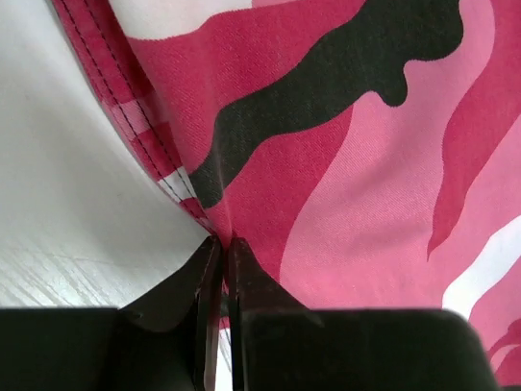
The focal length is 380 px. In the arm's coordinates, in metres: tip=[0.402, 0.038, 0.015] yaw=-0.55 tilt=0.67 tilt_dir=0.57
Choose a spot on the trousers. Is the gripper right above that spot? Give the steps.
Trousers: pixel (361, 110)
Going straight down, the gripper lands at: (224, 243)
Gap right in the image ≈ 0.056 m
Gap up in the image ≈ 0.050 m
Image right, in the arm's axes = (cos(yaw), sin(yaw)) = (cos(-0.55), sin(-0.55)) = (0.853, -0.523)
Image up, in the arm's axes = (-sin(yaw), cos(yaw)) = (0.523, 0.853)
Move = gap right × image right + gap up × image up = 0.056 × (0.853, -0.523) + 0.050 × (0.523, 0.853) = (0.074, 0.013) m
Target = tip + move = (0.402, 0.038) + (0.074, 0.013) = (0.476, 0.051) m
Length of the move = √(0.074² + 0.013²) = 0.075 m
Lined up (within 0.02 m)? 0.075 ≥ 0.02, so no
